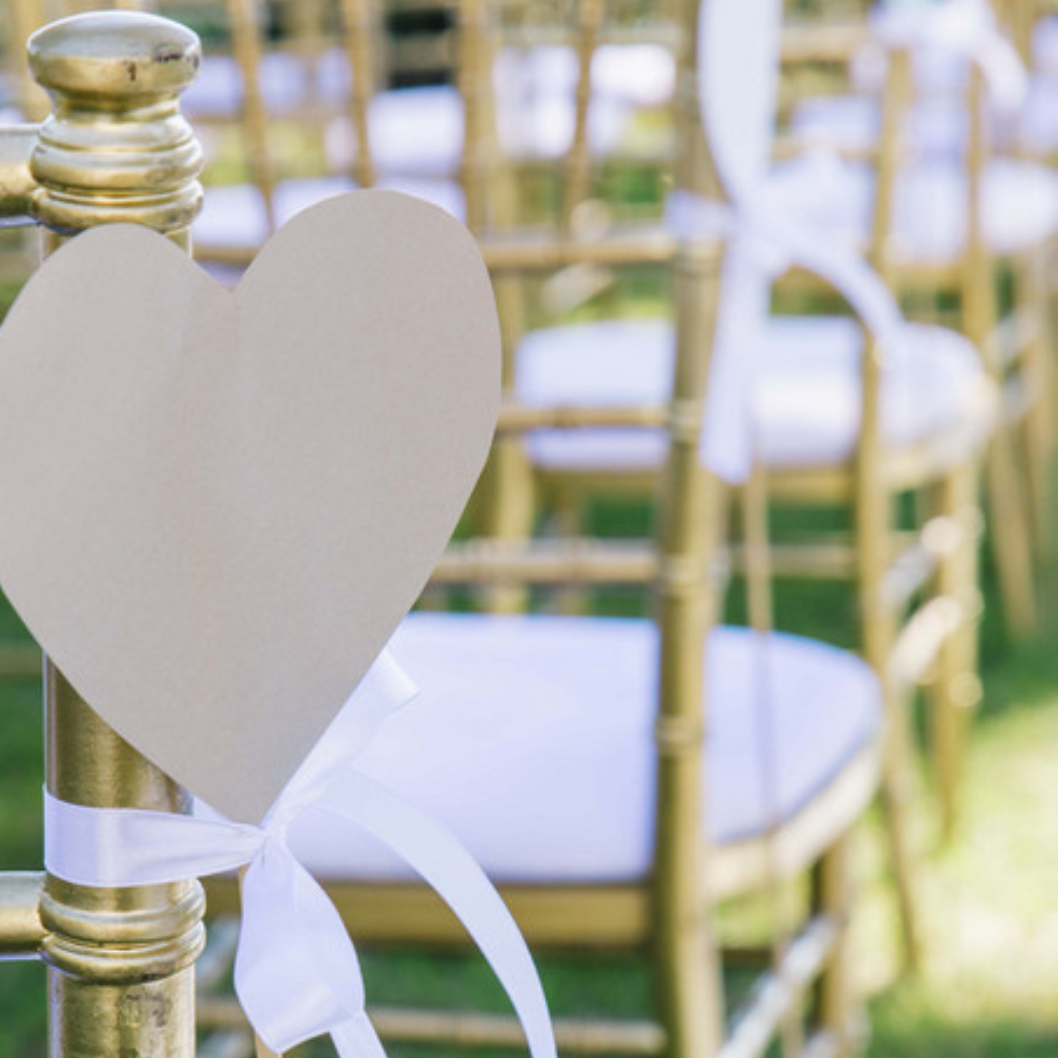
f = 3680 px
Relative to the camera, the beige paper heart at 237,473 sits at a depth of 106 cm.
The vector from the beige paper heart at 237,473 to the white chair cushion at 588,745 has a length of 77 cm.
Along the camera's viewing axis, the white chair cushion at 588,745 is 181 cm out.
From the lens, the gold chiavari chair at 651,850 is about 175 cm away.
